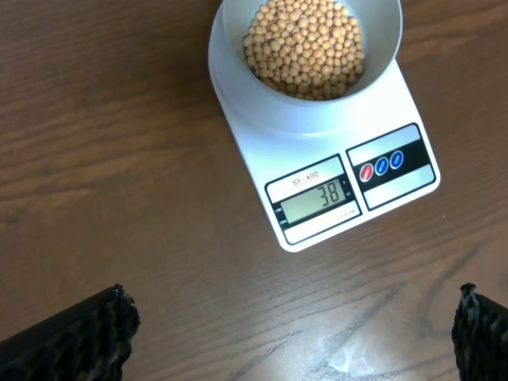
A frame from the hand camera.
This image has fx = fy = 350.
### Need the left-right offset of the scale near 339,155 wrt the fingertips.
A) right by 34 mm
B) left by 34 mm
A) right by 34 mm

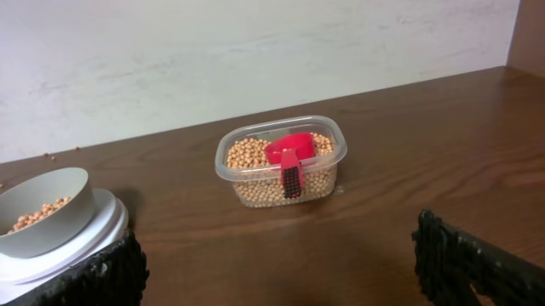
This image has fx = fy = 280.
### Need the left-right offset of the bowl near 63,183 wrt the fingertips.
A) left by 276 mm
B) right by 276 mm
A) left by 276 mm

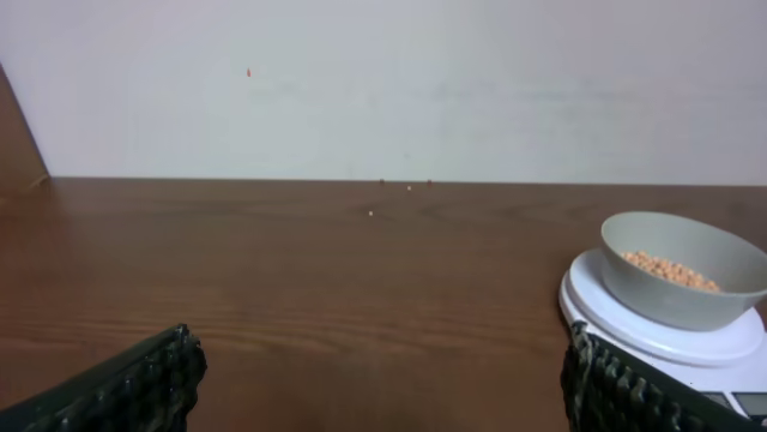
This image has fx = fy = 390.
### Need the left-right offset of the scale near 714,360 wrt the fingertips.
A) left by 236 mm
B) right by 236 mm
B) right by 236 mm

